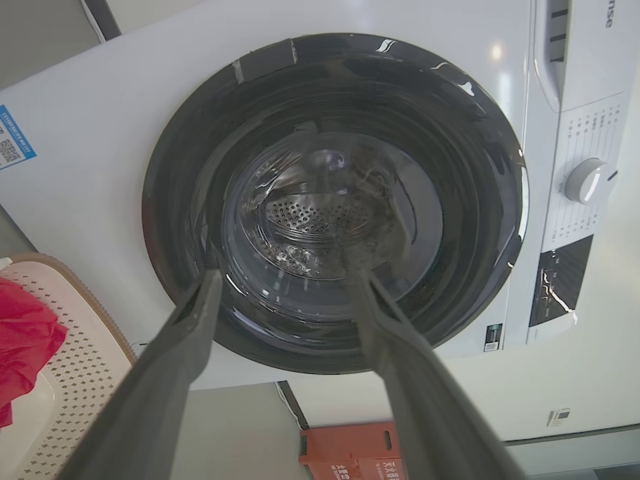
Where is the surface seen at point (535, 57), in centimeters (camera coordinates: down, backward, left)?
(-18.8, -34.0, -22.1)

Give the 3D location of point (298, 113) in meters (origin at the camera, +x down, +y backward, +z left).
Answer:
(-0.140, -0.350, 0.024)

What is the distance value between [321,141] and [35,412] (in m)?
0.552

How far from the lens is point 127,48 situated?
31.1cm

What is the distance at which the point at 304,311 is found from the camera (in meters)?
0.510

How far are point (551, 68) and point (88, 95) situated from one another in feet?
1.651

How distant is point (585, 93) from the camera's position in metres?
0.360

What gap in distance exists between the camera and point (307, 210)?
1.488 feet

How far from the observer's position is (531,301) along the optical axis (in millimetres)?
524

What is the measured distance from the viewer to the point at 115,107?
34.1cm

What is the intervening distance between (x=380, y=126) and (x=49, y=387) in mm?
597

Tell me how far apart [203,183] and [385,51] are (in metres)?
0.246

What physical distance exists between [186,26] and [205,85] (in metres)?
0.062

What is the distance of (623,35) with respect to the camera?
332 millimetres

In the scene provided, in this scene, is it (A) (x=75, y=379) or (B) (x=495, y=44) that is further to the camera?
(A) (x=75, y=379)

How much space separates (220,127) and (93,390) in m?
0.442

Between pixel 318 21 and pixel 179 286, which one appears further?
pixel 179 286

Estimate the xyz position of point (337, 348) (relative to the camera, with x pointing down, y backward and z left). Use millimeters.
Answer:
(169, -514, -26)

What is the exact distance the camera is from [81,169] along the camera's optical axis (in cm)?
37.7

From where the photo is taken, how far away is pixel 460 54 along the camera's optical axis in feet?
1.095

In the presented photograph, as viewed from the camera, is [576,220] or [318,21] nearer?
[318,21]
